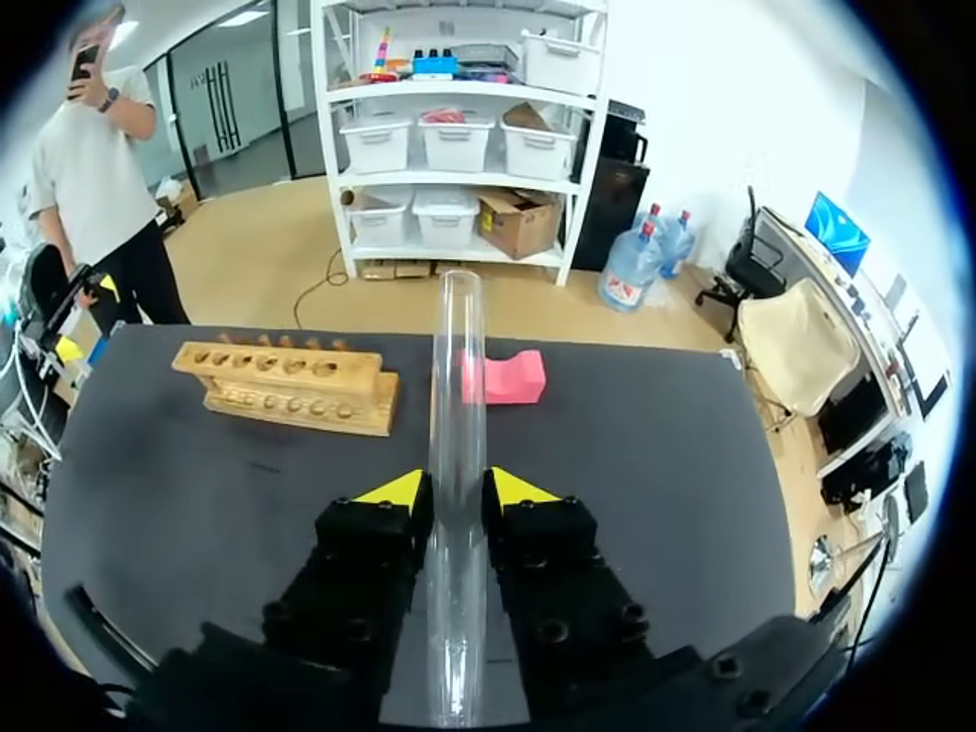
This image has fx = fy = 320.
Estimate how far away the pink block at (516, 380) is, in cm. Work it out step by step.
Physical size ≈ 5.1 cm
Endpoints: (516, 354), (516, 404)
Apparent size = 404 - 354 = 50 px
Distance from the camera = focal length × physical size / apparent size = 320 × 5.1 / 50 = 32.6 cm
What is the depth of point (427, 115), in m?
0.993
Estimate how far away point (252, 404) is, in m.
0.293
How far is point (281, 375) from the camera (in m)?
0.237
